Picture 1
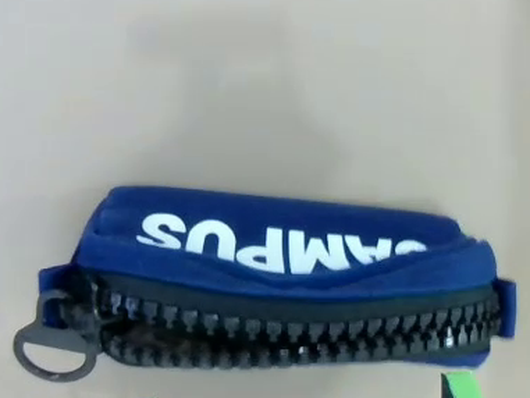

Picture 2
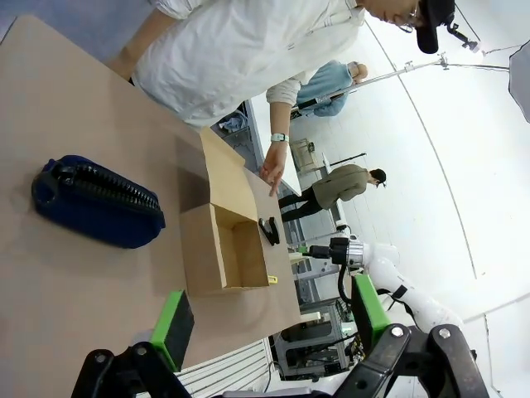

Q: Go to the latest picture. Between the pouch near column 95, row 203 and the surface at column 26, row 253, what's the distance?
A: Roughly 12.1 centimeters.
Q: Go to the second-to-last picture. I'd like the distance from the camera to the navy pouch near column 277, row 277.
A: 19.6 centimeters, roughly.
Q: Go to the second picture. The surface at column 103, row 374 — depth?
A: Close to 8.0 centimeters.
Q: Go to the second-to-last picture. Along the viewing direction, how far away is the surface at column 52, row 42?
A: I'd say 26.0 centimeters.
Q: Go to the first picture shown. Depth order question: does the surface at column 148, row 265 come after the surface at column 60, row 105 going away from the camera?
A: no
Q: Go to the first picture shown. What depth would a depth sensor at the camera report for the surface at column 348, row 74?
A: 27.3 centimeters, roughly.
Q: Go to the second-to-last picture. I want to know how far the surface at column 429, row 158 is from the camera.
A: Roughly 28.3 centimeters.
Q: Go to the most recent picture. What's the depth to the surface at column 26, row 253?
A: 29.3 centimeters or so.
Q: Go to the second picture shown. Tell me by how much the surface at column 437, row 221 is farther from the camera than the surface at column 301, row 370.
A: 119.4 centimeters behind.
